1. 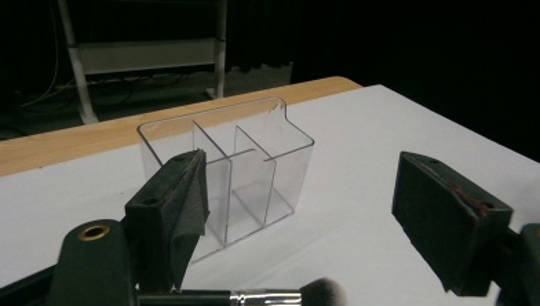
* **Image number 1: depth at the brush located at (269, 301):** 8.2 inches
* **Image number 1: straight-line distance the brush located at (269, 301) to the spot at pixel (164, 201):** 6.7 inches
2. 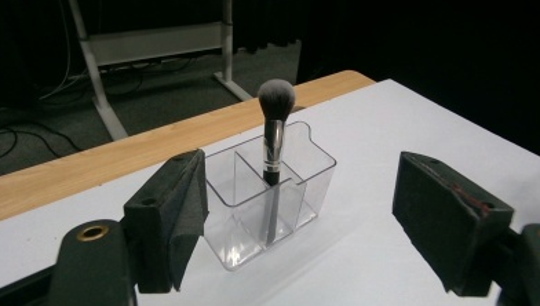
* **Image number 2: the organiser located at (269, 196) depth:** 9.7 inches
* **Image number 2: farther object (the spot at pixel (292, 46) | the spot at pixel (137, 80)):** the spot at pixel (292, 46)
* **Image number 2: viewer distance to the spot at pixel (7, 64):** 46.4 inches
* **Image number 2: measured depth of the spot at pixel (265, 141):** 11.4 inches
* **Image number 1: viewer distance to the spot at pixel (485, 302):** 9.8 inches
